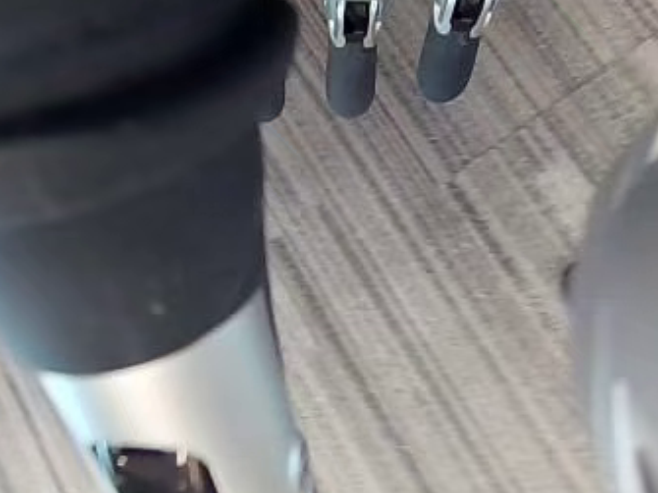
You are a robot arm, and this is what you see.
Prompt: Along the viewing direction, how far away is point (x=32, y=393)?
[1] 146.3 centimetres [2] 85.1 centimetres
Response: 2

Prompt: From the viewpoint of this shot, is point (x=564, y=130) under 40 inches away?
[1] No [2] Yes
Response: 2

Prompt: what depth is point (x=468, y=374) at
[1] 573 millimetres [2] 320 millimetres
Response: 1

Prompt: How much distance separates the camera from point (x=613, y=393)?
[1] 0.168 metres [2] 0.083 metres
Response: 1

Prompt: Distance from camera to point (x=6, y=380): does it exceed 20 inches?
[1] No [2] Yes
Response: 2

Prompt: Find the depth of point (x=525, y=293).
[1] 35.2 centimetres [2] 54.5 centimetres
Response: 2

